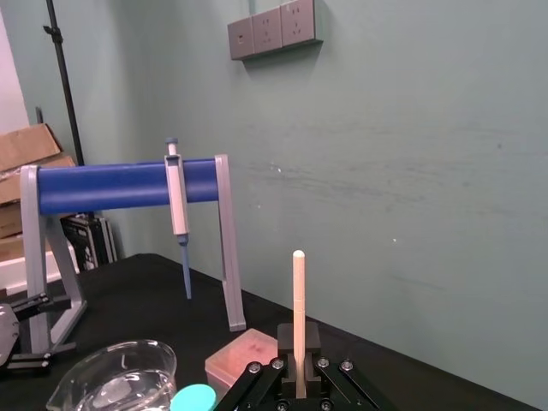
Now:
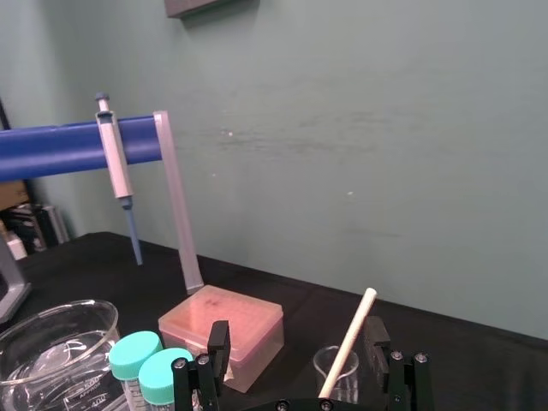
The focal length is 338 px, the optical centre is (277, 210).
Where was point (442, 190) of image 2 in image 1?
[493, 249]
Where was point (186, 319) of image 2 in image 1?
[231, 364]
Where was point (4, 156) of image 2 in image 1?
[83, 189]
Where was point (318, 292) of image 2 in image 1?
[358, 345]
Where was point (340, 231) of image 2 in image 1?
[381, 277]
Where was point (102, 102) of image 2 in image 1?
[171, 145]
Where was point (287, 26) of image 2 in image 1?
[344, 76]
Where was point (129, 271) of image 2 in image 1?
[175, 299]
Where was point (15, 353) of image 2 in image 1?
[84, 382]
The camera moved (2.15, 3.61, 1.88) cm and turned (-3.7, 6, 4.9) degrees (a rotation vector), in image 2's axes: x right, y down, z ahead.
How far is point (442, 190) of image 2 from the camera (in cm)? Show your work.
Match in image 1: (493, 249)
Lens distortion: small
Without the rotation = (493, 249) rotated by (3.7, -6, -4.9) degrees = (447, 209)
Shift in y = 209 - 190 = 19 px
Pixels from centre = 209 - 210 = -1 px
Depth = (focal length * move down - pixels from centre * move ahead) / shift = (338 * 3.61 - (-1) * 1.88) / 19 = (1220.18 - (-1.88)) / 19 = 1222.06 / 19 = 64.3 cm
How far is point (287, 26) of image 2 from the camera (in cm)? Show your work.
Match in image 1: (344, 76)
Lens distortion: small
Without the rotation = (344, 76) rotated by (3.7, -6, -4.9) degrees = (297, 48)
Shift in y = 48 - 26 = 22 px
Pixels from centre = 48 - 210 = -162 px
Depth = (focal length * move down - pixels from centre * move ahead) / shift = (338 * 3.61 - (-162) * 1.88) / 22 = (1220.18 - (-304.56)) / 22 = 1524.74 / 22 = 69.3 cm
